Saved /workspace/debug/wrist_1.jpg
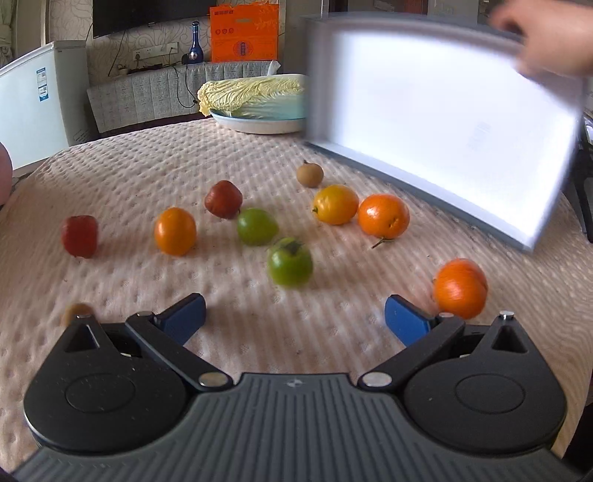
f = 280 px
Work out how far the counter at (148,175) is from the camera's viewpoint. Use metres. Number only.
0.240
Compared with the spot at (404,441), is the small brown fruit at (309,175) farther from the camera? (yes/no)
Yes.
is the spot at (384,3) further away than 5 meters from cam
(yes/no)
No.
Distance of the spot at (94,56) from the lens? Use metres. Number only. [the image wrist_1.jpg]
1.340
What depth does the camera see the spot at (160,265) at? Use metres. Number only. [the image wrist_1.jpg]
0.142
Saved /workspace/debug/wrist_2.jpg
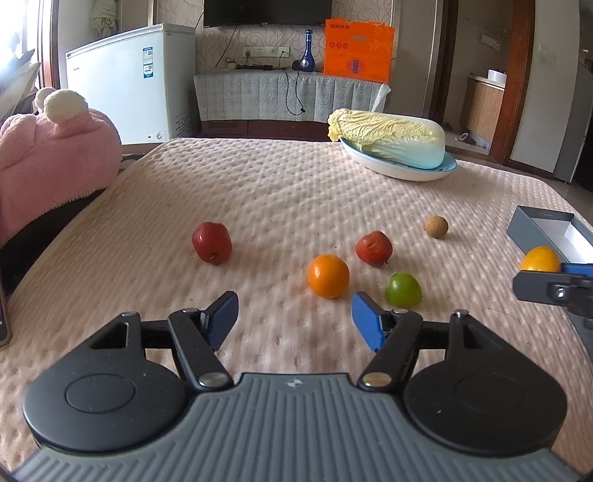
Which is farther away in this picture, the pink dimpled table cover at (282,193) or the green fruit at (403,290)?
pink dimpled table cover
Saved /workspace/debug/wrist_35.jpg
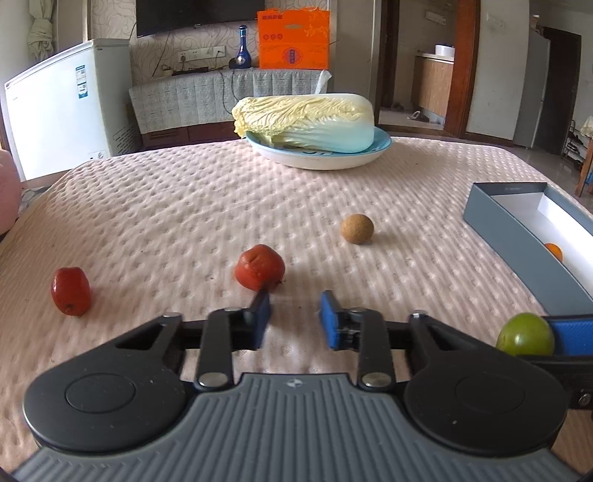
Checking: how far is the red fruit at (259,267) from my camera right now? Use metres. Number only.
0.165
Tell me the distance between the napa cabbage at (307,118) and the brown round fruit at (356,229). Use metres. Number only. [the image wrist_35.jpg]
0.187
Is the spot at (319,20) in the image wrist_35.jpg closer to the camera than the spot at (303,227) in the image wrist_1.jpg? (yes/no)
No.
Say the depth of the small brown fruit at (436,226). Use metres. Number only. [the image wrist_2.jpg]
0.267
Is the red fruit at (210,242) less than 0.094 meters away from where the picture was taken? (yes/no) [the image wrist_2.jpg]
No.
